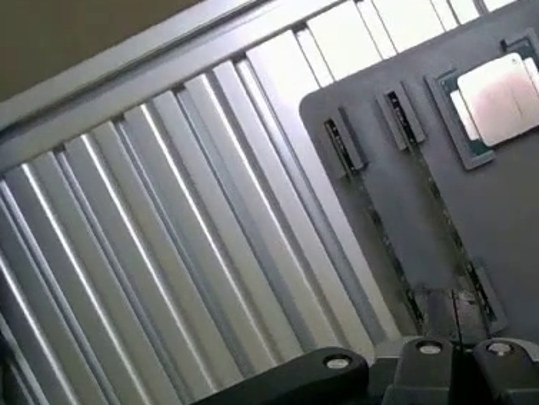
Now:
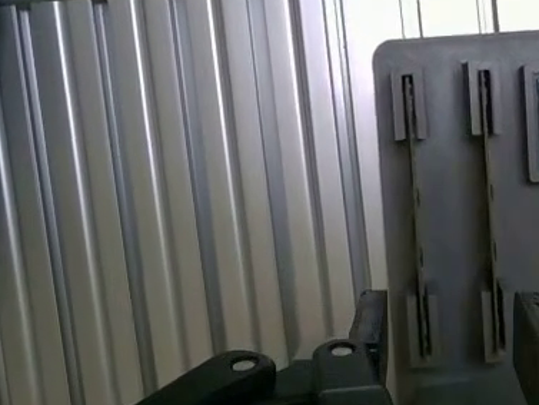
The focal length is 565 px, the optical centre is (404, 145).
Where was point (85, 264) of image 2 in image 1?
[126, 373]
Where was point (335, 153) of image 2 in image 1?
[300, 206]
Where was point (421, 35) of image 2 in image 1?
[333, 79]
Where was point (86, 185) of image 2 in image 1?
[103, 307]
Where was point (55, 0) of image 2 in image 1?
[22, 163]
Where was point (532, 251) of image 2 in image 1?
[494, 227]
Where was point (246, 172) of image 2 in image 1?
[231, 248]
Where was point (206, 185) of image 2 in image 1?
[202, 271]
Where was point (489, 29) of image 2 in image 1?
[388, 53]
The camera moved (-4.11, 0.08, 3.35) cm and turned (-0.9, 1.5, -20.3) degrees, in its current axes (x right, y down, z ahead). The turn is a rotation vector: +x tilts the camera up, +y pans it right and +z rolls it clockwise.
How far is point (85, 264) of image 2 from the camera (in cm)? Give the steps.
Same point in image 1: (126, 373)
Lens distortion: small
Without the rotation = (126, 373) rotated by (0.9, -1.5, 20.3) degrees = (48, 252)
Shift in x = 48 − 85 = -37 px
Pixels from centre = 48 − 404 = -356 px
Depth = (focal length × move right − pixels from centre × move ahead) ÷ shift = (565 × (-4.11) − (-356) × 3.35) ÷ (-37) = (-2322.15 − (-1192.6)) ÷ (-37) = -1129.55 ÷ (-37) = 30.5 cm
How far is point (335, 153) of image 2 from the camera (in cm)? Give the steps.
Same point in image 1: (300, 206)
Lens distortion: small
Without the rotation = (300, 206) rotated by (0.9, -1.5, 20.3) degrees = (272, 155)
Shift in x = 272 − 335 = -63 px
Pixels from centre = 272 − 404 = -132 px
Depth = (focal length × move right − pixels from centre × move ahead) ÷ shift = (565 × (-4.11) − (-132) × 3.35) ÷ (-63) = (-2322.15 − (-442.2)) ÷ (-63) = -1879.95 ÷ (-63) = 29.8 cm
